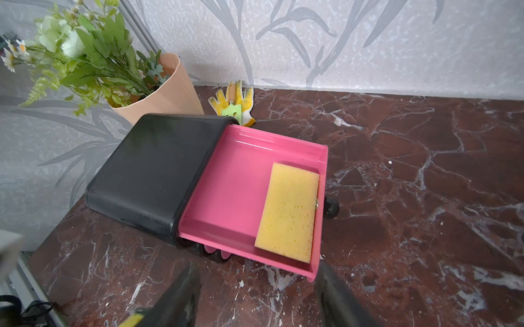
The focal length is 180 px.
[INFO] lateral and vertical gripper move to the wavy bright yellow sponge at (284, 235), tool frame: Right: 35 mm / down: 93 mm.
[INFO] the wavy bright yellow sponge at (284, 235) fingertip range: 149 mm.
